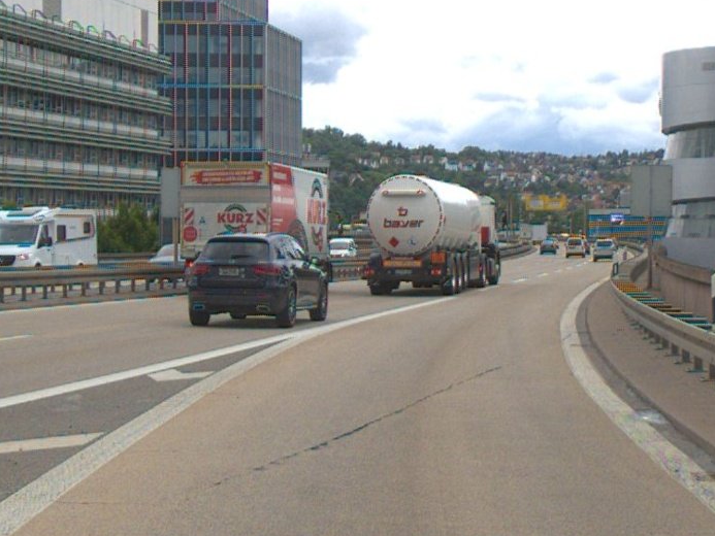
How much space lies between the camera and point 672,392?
686 inches

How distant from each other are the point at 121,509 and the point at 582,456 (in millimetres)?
4355

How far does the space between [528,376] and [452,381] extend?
1357mm

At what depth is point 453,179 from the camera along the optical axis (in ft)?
186

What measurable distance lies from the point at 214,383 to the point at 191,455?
19.9ft

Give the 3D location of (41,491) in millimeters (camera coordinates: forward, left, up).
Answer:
(10236, 1945, -1311)

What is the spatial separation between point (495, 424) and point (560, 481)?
3.51 m

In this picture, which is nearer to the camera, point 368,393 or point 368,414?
point 368,414

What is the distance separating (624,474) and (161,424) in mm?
4243

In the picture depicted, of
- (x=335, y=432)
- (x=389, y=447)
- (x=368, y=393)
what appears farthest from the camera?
(x=368, y=393)

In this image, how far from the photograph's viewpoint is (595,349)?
81.8ft

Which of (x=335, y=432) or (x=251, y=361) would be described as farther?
(x=251, y=361)

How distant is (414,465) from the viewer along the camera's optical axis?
11983 mm

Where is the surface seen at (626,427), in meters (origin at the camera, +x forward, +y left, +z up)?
(14.85, -2.38, -1.34)

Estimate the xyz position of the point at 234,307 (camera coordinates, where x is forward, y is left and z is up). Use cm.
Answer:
(2844, 209, -65)

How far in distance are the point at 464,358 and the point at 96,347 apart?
202 inches

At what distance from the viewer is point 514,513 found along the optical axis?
993 centimetres

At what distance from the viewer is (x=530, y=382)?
63.2 feet

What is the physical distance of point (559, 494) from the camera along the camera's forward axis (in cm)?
1079

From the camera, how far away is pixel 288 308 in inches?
1163

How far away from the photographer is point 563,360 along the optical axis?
73.7 feet

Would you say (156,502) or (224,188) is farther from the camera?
(224,188)

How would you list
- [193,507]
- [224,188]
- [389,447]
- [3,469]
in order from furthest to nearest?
[224,188] > [389,447] > [3,469] > [193,507]
